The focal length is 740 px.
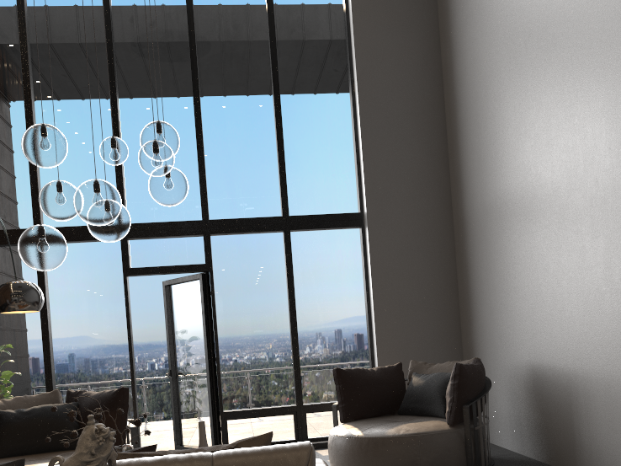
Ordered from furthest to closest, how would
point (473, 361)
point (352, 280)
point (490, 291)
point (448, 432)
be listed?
point (352, 280) > point (490, 291) > point (473, 361) > point (448, 432)

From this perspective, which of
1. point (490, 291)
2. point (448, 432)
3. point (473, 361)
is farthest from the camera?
point (490, 291)

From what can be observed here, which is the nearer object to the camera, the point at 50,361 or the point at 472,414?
the point at 472,414

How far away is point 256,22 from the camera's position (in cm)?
851

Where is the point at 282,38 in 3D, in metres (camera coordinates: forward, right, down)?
(8.51, -0.30, -2.10)

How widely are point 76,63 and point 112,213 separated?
4.86m

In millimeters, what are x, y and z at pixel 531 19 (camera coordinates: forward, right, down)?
(5970, 1723, -1637)

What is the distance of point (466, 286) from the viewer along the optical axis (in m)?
7.72

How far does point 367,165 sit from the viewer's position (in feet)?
26.6

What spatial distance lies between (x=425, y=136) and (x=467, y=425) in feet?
11.9

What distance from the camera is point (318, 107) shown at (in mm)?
8429

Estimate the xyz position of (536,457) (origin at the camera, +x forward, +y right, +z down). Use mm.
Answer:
(5967, 1914, 1881)

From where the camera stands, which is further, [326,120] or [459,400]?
[326,120]

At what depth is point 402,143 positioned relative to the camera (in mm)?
8189

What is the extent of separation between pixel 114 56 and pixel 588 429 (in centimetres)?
609

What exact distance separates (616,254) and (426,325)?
11.2ft

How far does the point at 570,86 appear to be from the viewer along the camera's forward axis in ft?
17.4

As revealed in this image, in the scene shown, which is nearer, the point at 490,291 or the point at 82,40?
the point at 490,291

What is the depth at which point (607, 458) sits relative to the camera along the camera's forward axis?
4787 mm

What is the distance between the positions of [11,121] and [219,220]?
7.73ft

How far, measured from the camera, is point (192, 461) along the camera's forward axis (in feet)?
7.39

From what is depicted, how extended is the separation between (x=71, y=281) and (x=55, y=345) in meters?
0.69

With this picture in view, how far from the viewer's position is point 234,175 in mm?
8218
